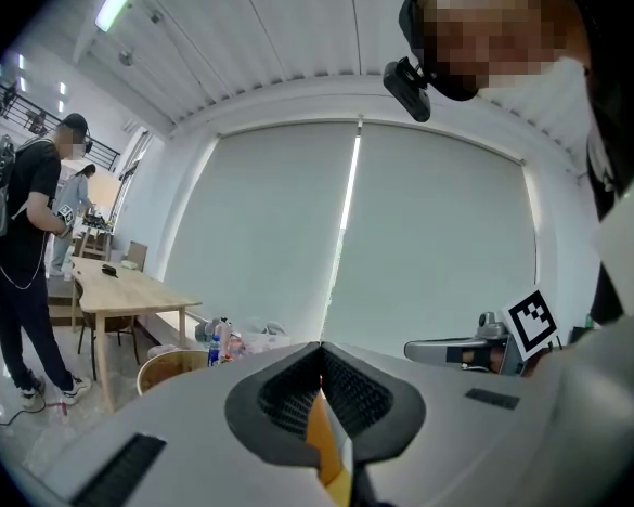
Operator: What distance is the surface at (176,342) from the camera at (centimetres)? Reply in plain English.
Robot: The distance from the camera to the surface at (176,342) is 95.7cm.
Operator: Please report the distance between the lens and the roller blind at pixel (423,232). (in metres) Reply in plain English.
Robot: From the viewpoint of this photo, the roller blind at pixel (423,232) is 0.996m away.
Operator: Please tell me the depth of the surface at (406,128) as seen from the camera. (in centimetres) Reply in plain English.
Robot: From the viewpoint of this photo, the surface at (406,128) is 116.7cm away.
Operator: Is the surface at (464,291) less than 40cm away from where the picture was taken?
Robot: No
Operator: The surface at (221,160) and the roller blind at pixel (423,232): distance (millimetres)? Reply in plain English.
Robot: The distance of the surface at (221,160) from the roller blind at pixel (423,232) is about 2085mm.
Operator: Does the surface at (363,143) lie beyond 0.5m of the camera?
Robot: Yes
